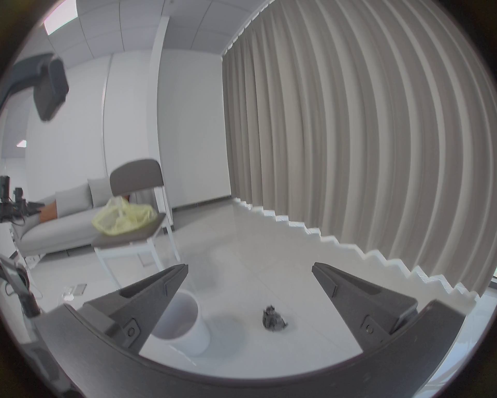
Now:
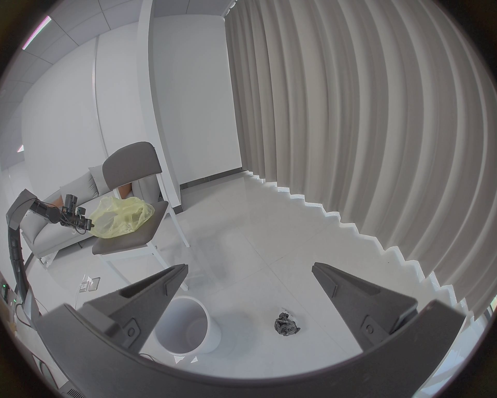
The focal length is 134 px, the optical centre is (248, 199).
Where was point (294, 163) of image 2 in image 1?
[278, 188]
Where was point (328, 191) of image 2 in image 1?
[308, 209]
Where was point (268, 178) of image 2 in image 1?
[255, 203]
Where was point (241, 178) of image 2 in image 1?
[230, 205]
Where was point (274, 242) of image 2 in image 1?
[260, 255]
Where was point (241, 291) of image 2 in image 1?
[229, 296]
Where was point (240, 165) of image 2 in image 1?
[229, 192]
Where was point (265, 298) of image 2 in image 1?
[253, 301]
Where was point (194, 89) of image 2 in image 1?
[193, 123]
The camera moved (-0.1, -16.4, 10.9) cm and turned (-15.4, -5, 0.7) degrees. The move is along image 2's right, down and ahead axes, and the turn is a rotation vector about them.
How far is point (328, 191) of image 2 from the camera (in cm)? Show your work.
Match in image 1: (308, 209)
Lens distortion: too large to triangulate
Depth by eye ≈ 104.0 cm
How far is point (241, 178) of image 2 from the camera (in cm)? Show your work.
Match in image 1: (230, 205)
Lens distortion: small
Corrected for the turn = (230, 205) rotated by (15.4, 5, -0.7) degrees = (241, 169)
Parallax in y = 169 - 178 = -9 px, too small to triangulate
Depth by eye ≈ 219.2 cm
